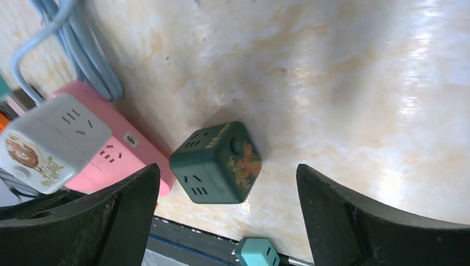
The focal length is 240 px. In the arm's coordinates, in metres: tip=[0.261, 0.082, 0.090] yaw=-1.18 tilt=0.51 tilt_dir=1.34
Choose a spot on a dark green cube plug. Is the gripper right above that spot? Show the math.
Dark green cube plug: pixel (216, 159)
Spot straight below the gripper: (267, 113)
Offset right in the picture ≈ -0.022 m
Offset up in the picture ≈ -0.019 m
Picture right, in the arm's axes = (cos(yaw), sin(yaw)) = (cos(-1.18), sin(-1.18)) = (0.381, -0.925)
Picture up, in the arm's axes = (-sin(yaw), cos(yaw)) = (0.925, 0.381)
Move = offset right × picture right + offset up × picture up = -0.022 × (0.381, -0.925) + (-0.019) × (0.925, 0.381) = (-0.026, 0.013) m
New position = tip + move = (0.261, 0.082) + (-0.026, 0.013) = (0.235, 0.095) m
Length of the move = √((-0.026)² + 0.013²) = 0.029 m
Lined up (within 0.02 m)? 0.029 ≥ 0.02, so no
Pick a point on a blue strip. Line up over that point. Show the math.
Blue strip: pixel (154, 238)
Spot straight below the gripper: (267, 113)
Offset right in the picture ≈ -0.200 m
Offset up in the picture ≈ -0.315 m
Picture right, in the arm's axes = (cos(yaw), sin(yaw)) = (cos(-1.18), sin(-1.18)) = (0.381, -0.925)
Picture up, in the arm's axes = (-sin(yaw), cos(yaw)) = (0.925, 0.381)
Move = offset right × picture right + offset up × picture up = -0.200 × (0.381, -0.925) + (-0.315) × (0.925, 0.381) = (-0.368, 0.065) m
New position = tip + move = (0.261, 0.082) + (-0.368, 0.065) = (-0.107, 0.147) m
Length of the move = √((-0.368)² + 0.065²) = 0.374 m
Lined up already (within 0.02 m)? 0.374 ≥ 0.02, so no
